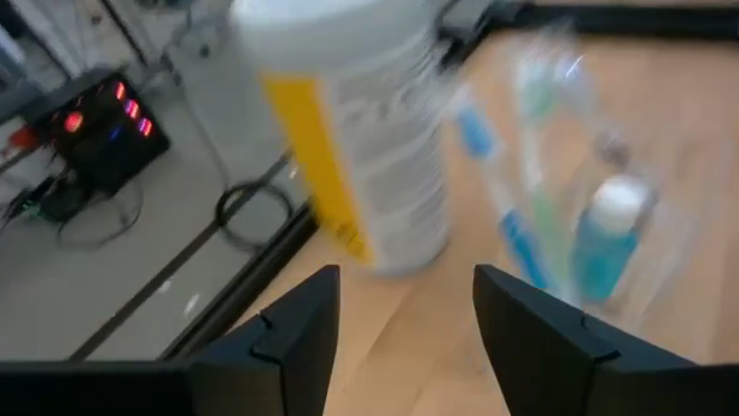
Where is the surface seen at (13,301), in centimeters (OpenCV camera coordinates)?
(-150.0, 39.5, 162.8)

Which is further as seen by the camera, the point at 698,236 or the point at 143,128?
the point at 143,128

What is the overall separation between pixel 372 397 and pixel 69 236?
7.049 ft

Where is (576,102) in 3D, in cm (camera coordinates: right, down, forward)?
(22.4, -11.4, 42.1)

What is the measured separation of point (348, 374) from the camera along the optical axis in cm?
27.4

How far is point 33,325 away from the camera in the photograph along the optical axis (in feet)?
4.966

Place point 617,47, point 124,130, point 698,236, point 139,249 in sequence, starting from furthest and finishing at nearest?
point 124,130 > point 139,249 > point 617,47 > point 698,236

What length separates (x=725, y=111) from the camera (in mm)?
365

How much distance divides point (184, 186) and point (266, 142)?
46.4cm

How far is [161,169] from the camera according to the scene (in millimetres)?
2081

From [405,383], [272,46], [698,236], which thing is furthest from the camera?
[698,236]

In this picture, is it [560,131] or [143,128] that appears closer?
[560,131]

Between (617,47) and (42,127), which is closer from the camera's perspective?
(617,47)

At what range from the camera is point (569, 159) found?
1.208 feet

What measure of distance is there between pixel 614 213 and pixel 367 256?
6.52 inches

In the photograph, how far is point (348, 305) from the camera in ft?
1.024

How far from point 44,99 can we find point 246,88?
1.067 meters

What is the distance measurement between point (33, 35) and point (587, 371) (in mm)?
3218

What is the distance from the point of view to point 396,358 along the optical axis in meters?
0.274

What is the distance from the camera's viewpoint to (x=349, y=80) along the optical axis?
19.4cm

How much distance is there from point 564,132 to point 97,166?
2227 millimetres

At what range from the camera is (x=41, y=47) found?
92.80 inches

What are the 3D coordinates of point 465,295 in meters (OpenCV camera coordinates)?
(0.073, 0.066, 0.296)
